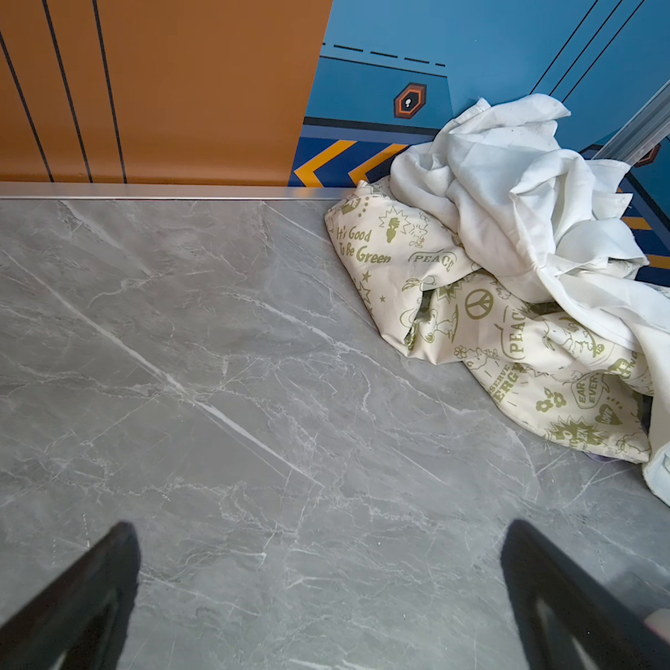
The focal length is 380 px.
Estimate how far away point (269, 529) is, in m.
0.31
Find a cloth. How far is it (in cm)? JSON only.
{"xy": [511, 226], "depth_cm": 35.2}
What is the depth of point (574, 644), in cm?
7.7
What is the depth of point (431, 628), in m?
0.31
